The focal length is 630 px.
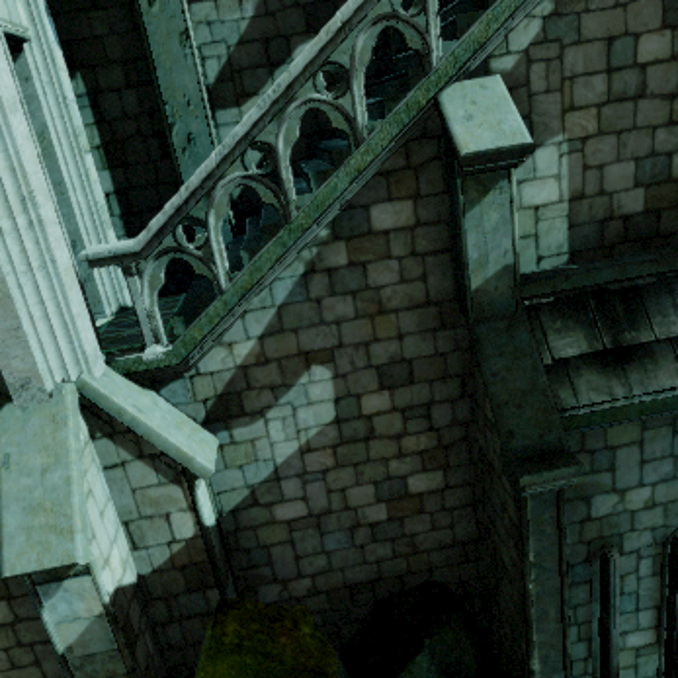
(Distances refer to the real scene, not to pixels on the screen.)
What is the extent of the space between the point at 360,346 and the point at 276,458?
6.08 feet

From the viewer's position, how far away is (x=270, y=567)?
869 centimetres

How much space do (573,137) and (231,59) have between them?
477 cm

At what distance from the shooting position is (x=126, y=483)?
7242mm

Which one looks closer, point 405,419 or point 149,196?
point 405,419

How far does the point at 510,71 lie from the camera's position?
689cm

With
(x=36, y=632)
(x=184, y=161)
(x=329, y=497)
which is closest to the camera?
(x=36, y=632)

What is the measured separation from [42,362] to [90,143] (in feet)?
13.2

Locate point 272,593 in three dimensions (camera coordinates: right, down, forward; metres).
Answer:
(-0.94, 3.64, 8.83)

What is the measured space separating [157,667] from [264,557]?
1.86 metres

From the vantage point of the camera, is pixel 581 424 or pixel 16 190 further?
pixel 581 424

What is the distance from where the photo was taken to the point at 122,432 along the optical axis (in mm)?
7025

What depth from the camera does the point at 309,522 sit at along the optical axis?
851 cm

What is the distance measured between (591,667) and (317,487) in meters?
4.63

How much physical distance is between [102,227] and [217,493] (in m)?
3.97

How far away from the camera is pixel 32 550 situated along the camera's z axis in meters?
6.05

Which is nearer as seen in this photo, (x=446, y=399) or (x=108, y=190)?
(x=446, y=399)

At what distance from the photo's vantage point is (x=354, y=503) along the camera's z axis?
27.8 feet

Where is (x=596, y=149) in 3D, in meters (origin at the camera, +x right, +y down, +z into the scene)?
(3.00, -2.18, 7.27)

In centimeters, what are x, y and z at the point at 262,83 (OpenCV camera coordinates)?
(-107, -361, 899)

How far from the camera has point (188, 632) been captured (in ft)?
26.3

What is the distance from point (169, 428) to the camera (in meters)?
7.21

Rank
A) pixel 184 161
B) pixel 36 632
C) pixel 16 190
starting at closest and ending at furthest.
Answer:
pixel 16 190 < pixel 36 632 < pixel 184 161
